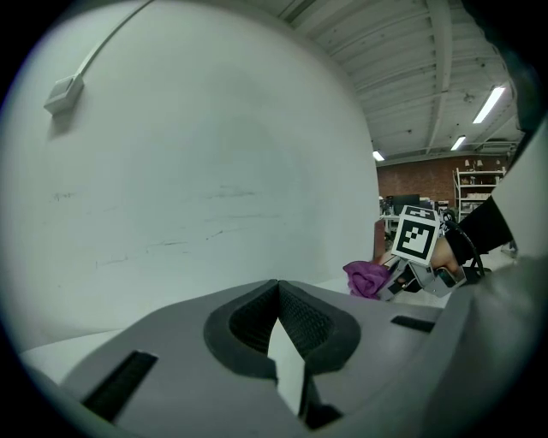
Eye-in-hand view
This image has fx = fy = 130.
* **depth gap the surface at 277,146 vs the surface at 246,316:** 308 mm
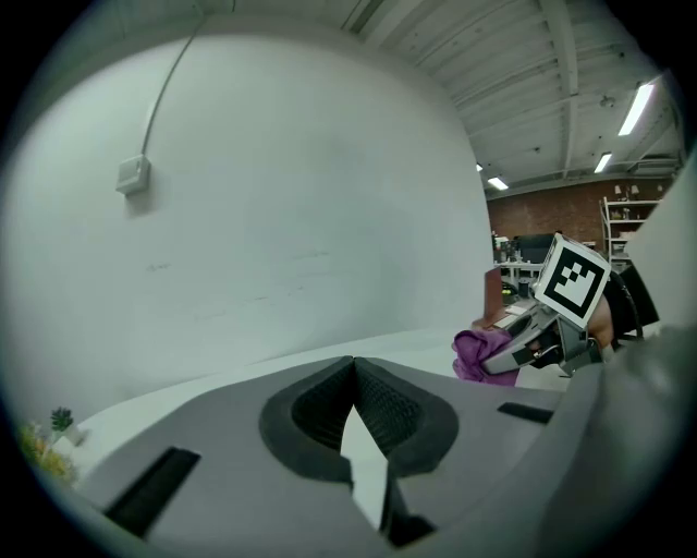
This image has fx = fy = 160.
* **depth gap the surface at 466,303 vs the cloth at 477,353:** 726 mm
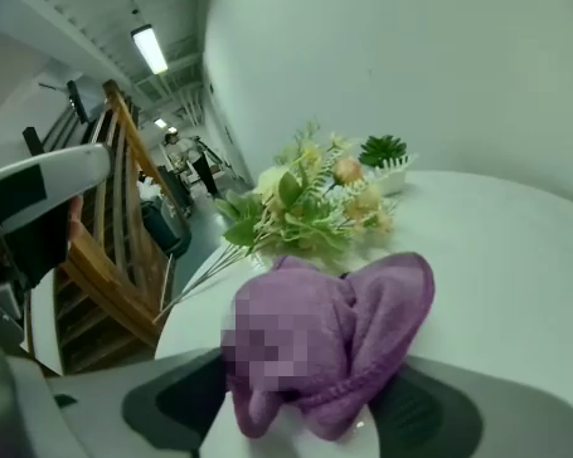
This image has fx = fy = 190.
* **depth gap the surface at 150,334 vs the cloth at 387,310:** 819 mm
